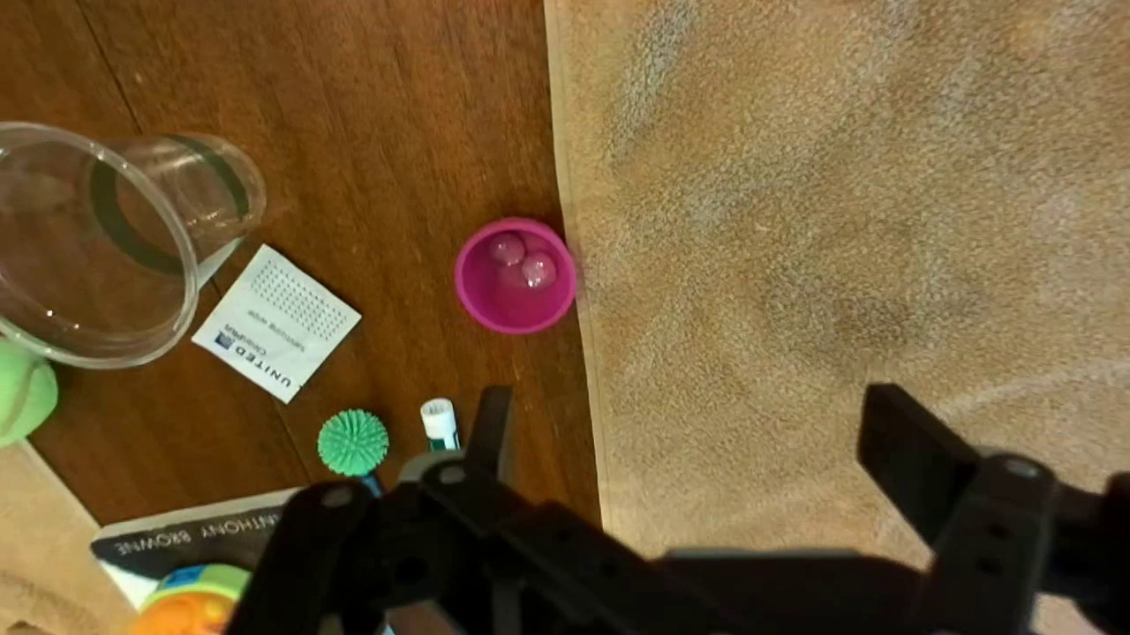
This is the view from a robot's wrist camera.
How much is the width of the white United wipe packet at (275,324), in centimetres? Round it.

The white United wipe packet at (275,324) is approximately 6 centimetres in width.

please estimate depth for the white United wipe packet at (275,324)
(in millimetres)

The distance between the lens and the white United wipe packet at (275,324) is 369 millimetres.

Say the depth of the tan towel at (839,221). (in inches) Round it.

The depth of the tan towel at (839,221) is 13 inches.

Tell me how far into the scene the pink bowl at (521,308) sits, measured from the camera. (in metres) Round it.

Seen from the camera, the pink bowl at (521,308) lies at a depth of 0.35 metres.

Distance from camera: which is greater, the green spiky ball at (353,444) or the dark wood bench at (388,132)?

As for the green spiky ball at (353,444) and the dark wood bench at (388,132), the farther away is the green spiky ball.

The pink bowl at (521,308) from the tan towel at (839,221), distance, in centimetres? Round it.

The vector from the pink bowl at (521,308) to the tan towel at (839,221) has a length of 17 centimetres.

